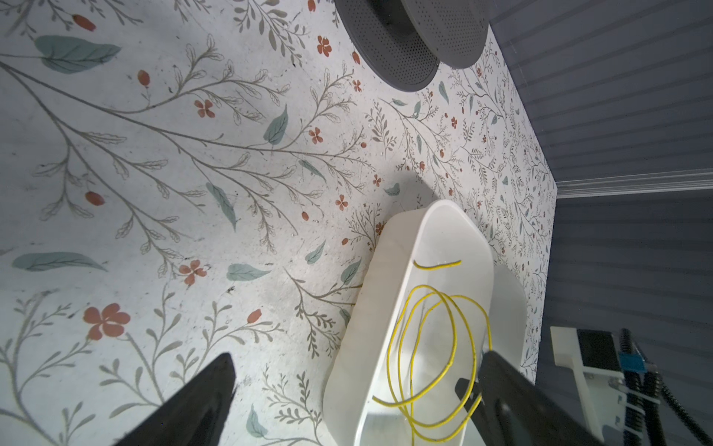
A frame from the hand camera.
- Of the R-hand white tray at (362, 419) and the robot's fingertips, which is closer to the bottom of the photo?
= the R-hand white tray at (362, 419)
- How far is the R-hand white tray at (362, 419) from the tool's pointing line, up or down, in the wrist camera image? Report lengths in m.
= 0.11 down
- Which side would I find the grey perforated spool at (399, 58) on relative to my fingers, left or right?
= right
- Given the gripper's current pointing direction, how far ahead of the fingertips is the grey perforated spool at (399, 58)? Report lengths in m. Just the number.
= 0.29
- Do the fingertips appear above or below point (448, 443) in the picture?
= above
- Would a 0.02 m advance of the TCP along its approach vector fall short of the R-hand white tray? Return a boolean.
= true
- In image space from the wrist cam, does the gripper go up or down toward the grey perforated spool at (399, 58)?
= up
